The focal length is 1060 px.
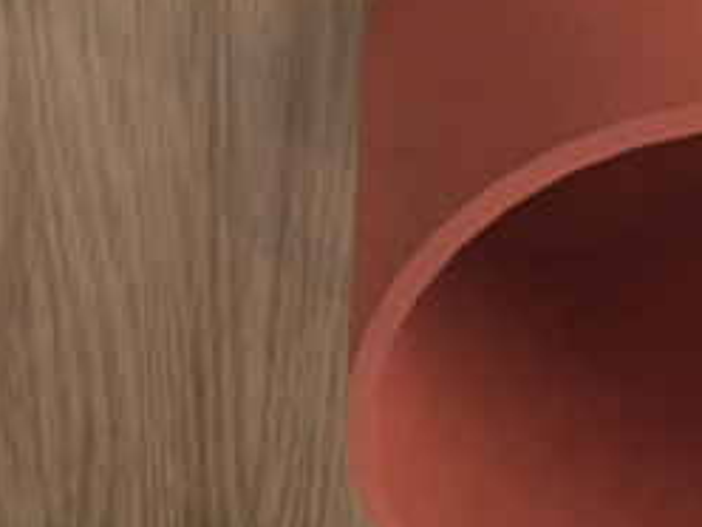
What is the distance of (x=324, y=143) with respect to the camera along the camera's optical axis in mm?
207

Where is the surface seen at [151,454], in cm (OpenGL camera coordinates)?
(-4.6, -4.4, -25.4)

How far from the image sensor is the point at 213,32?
0.639 ft

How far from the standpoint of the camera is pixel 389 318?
108 mm

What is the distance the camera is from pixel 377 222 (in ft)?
0.397

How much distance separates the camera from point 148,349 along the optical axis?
0.775 ft

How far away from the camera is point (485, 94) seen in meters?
0.114

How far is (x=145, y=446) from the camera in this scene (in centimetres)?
25.2

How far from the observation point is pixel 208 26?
7.65 inches

